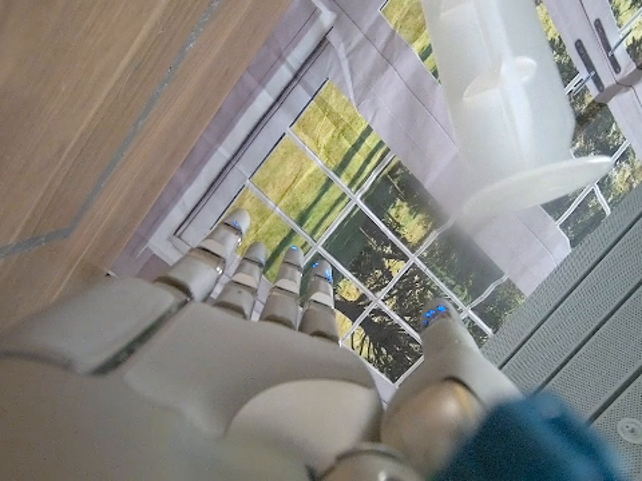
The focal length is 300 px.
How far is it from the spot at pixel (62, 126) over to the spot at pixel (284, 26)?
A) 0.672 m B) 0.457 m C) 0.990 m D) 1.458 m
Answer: B
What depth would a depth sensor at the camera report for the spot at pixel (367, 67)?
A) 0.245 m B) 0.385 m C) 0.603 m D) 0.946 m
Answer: C
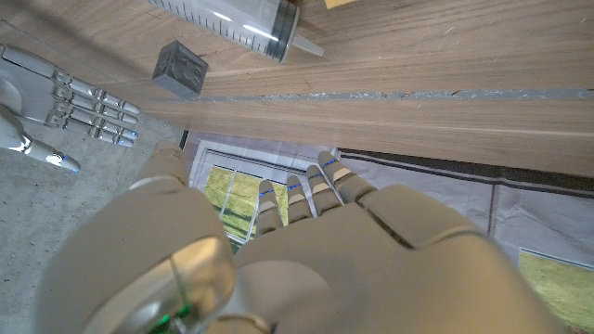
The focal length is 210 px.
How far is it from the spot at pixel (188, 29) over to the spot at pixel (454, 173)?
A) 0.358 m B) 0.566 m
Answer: B
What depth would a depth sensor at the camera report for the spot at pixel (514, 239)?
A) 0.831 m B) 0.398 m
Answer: B
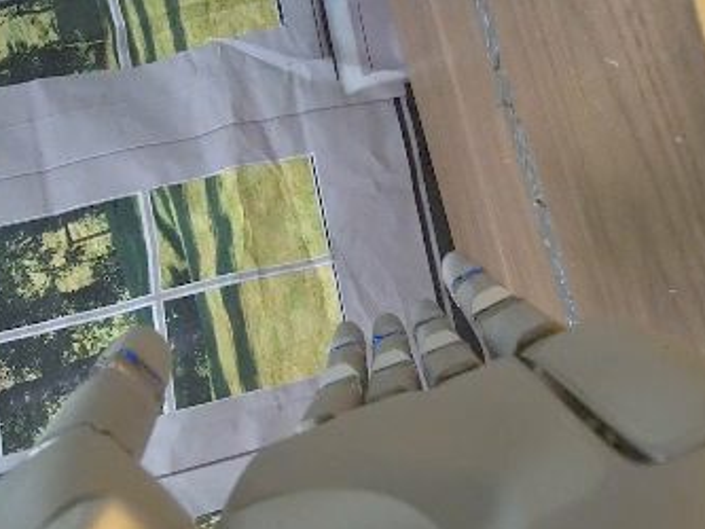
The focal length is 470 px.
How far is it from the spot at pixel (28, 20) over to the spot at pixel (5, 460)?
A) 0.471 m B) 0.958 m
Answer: A
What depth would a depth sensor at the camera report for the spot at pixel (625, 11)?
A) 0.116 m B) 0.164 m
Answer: B
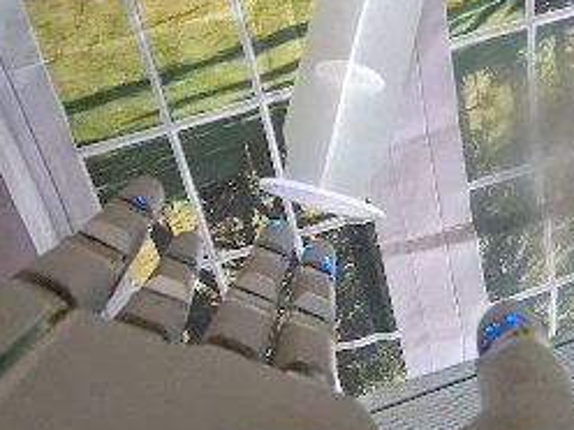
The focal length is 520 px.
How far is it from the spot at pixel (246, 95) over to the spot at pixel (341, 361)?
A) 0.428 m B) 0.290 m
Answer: A
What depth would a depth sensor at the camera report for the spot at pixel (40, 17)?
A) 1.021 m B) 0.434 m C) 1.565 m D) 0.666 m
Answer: D
